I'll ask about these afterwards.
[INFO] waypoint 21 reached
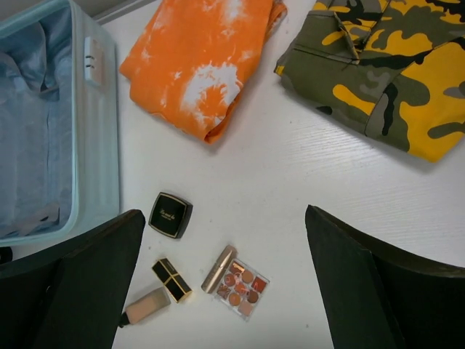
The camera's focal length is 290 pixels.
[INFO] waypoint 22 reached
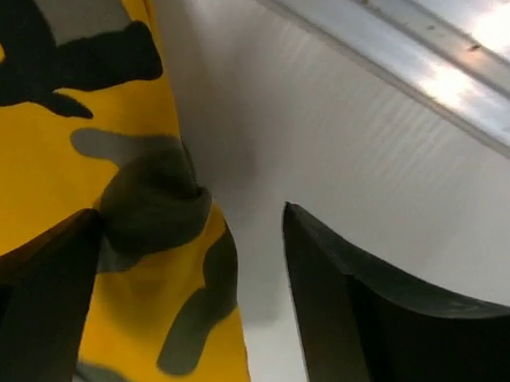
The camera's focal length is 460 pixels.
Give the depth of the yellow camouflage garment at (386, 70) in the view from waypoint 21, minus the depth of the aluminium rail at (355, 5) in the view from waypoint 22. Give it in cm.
21.8
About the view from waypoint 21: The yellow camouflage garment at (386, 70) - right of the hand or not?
Yes.
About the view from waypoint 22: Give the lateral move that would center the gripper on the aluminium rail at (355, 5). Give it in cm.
5.5 to the right
